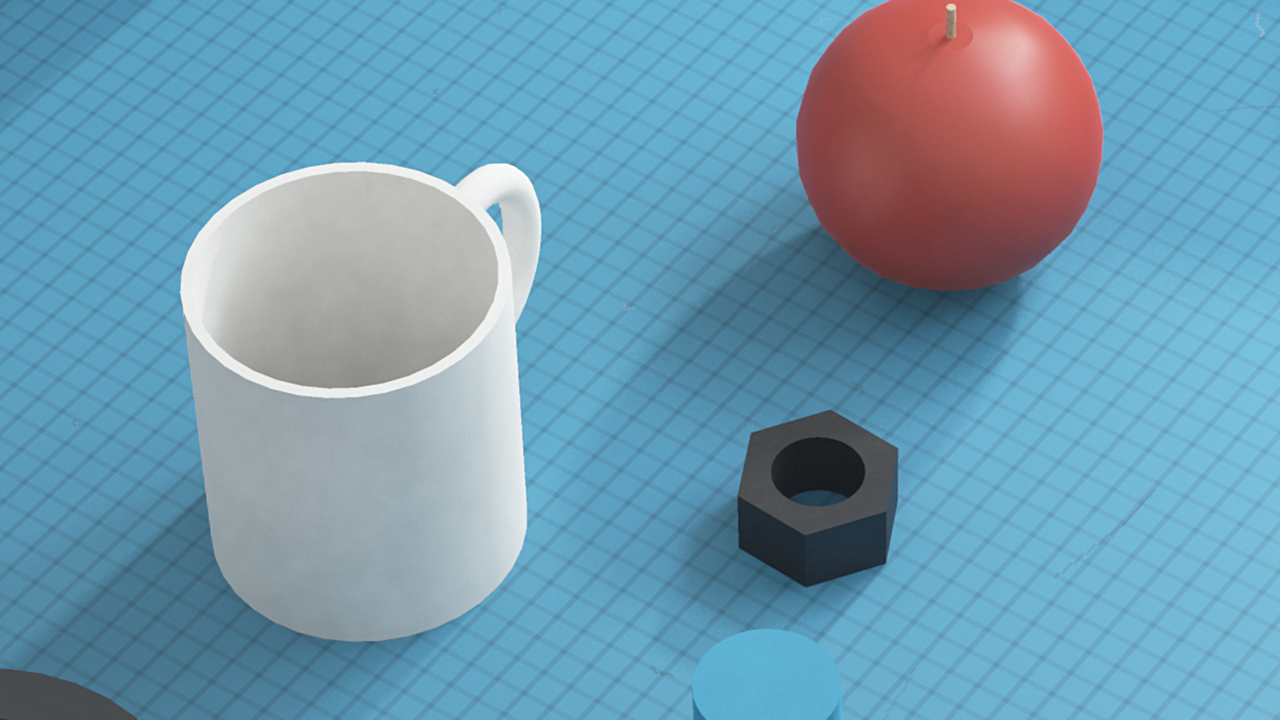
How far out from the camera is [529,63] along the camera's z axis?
156.9 centimetres

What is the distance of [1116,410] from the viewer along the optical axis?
1.470 m

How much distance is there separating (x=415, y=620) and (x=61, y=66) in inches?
9.44

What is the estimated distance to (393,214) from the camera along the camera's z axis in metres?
1.420

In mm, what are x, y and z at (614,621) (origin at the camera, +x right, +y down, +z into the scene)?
(-7, 67, 1423)

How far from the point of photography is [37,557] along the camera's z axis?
4.739 ft

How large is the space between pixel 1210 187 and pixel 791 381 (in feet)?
0.445

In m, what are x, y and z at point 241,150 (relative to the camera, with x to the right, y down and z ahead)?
(-0.111, -0.058, 1.548)

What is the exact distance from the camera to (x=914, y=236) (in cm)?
145.9

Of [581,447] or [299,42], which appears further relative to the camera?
[299,42]

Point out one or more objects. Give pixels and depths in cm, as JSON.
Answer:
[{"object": "mug", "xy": [373, 463], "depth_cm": 137.4}]

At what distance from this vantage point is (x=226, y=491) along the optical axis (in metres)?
1.404

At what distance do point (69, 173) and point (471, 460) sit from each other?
206 mm

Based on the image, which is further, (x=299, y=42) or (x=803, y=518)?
(x=299, y=42)

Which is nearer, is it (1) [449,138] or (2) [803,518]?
(2) [803,518]

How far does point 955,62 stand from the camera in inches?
57.28

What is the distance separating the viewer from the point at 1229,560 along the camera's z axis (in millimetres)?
1432

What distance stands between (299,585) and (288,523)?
0.076 feet
